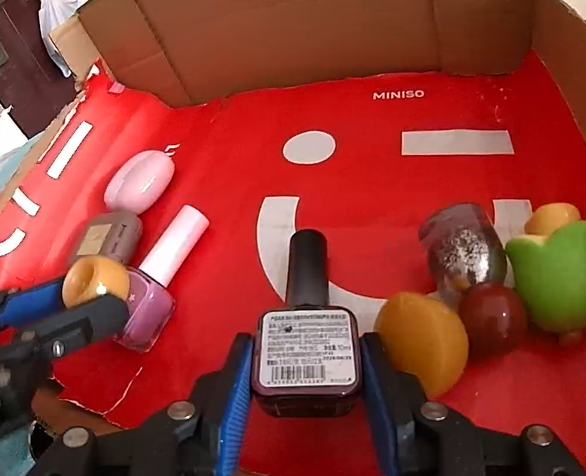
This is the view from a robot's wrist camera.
**Less than 0.3m between the lens and the surface at (43, 18)? Answer in JSON.**
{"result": false}

**The surface at (518, 40) and the surface at (43, 18): distance in m? Answer in JSON.**
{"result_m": 1.096}

**So is the surface at (495, 74) further from the camera than 0.37m, would you say? Answer in JSON.**
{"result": false}

